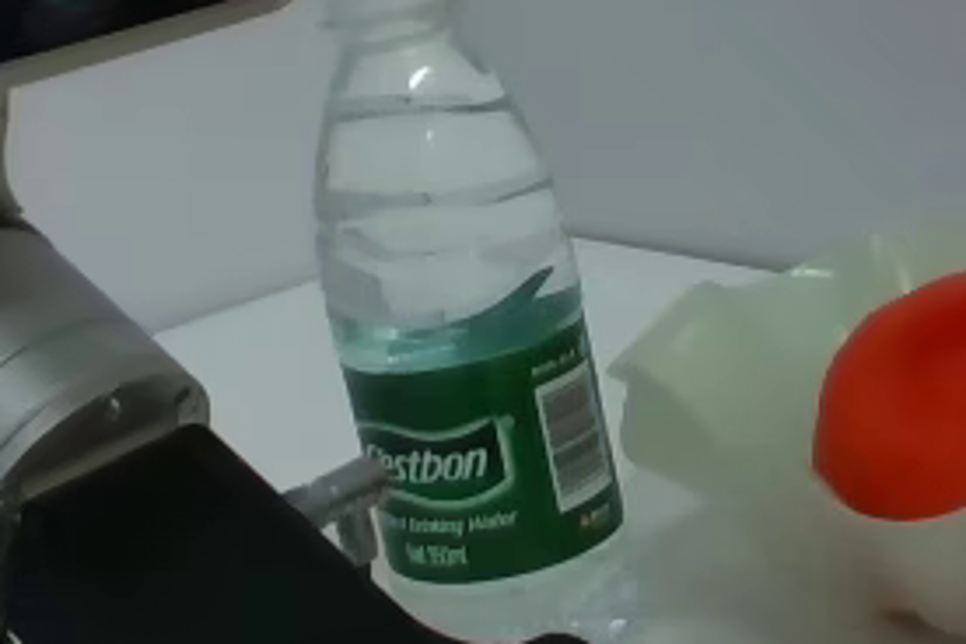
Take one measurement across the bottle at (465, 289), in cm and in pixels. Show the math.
Actual span ≈ 5.9 cm
Edges: (330, 322), (575, 264)
Span in pixels = √((575 − 330)² + (322 − 264)²) = 252 px
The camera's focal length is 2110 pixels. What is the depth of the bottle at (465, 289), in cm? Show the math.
Distance = focal length × actual span / span in pixels = 2110 × 5.9 / 252 = 49.4 cm
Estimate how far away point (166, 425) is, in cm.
34.8
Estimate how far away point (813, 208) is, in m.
0.802
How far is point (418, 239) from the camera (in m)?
0.479
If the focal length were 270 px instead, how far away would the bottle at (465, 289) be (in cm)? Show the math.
Distance = focal length × actual span / span in pixels = 270 × 5.9 / 252 = 6.3 cm
